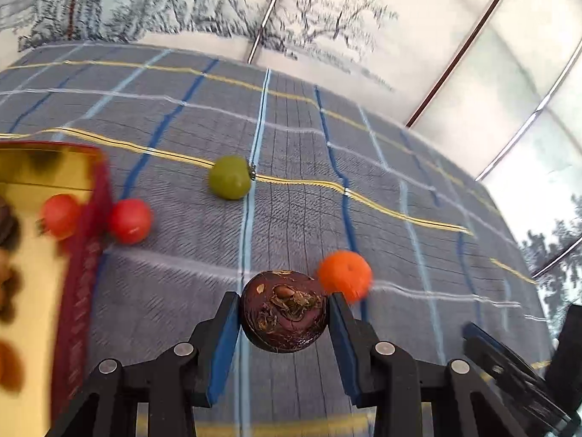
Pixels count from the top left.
Does a 0.9 inches opening suffice to grasp the dark brown fruit at pixel x=285, y=312 across its width?
A) No
B) Yes
A)
How far from the camera would you say the dark brown fruit at pixel x=285, y=312 is?
A) 7.1 inches
B) 22.9 inches
C) 12.8 inches
D) 4.0 inches
D)
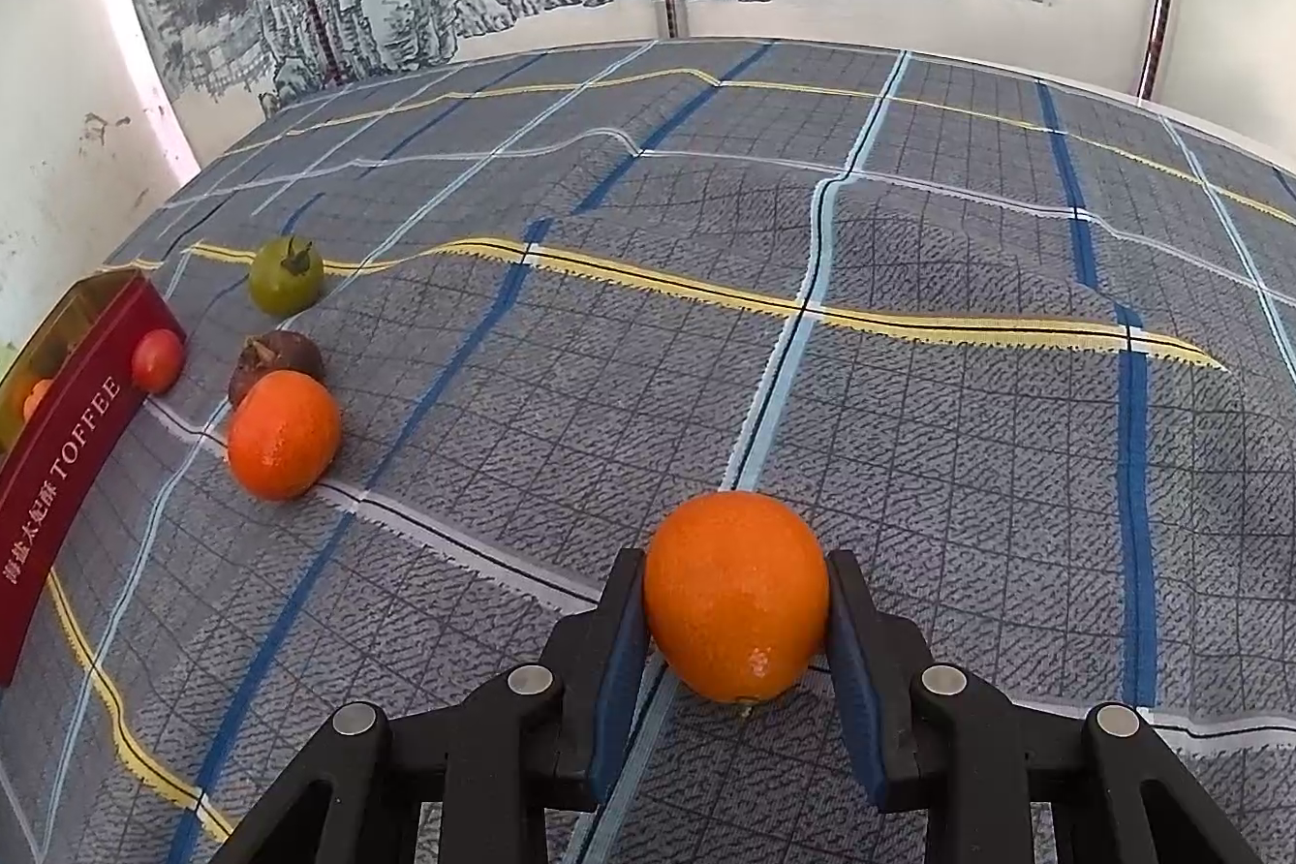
Does a 3.1 inches opening suffice to grasp the orange at pixel x=735, y=593 across its width?
A) No
B) Yes
B)
How far from the camera would you say the green fruit at pixel x=287, y=275 is?
A) 15.9 inches
B) 32.3 inches
C) 7.9 inches
C)
